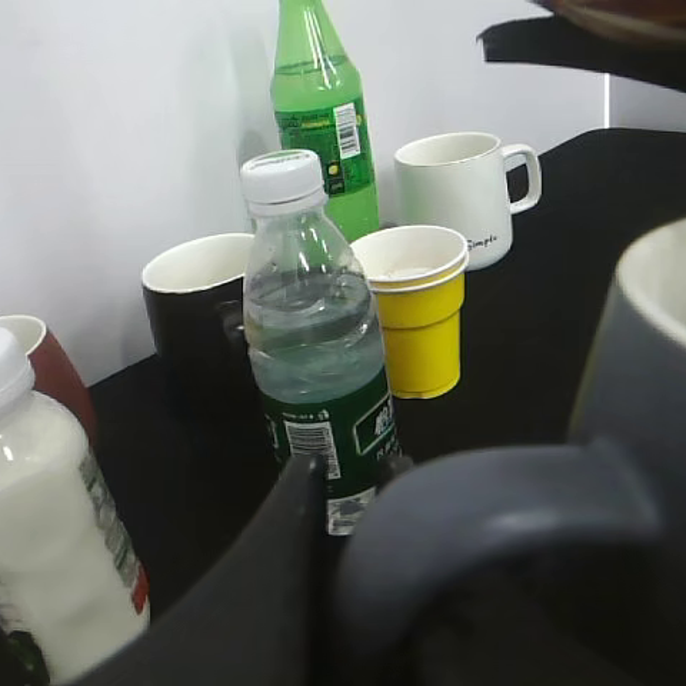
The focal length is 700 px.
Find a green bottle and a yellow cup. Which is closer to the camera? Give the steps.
Green bottle: pixel (322, 107), depth ≈ 45.4 cm
Yellow cup: pixel (418, 306), depth ≈ 37.8 cm
Depths: 37.8 < 45.4
Closer: yellow cup
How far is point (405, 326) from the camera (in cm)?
38.5
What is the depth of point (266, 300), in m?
0.282
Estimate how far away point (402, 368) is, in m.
0.402
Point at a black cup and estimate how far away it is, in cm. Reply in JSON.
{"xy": [197, 336], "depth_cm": 39.8}
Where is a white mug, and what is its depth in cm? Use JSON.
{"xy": [455, 193], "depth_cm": 53.0}
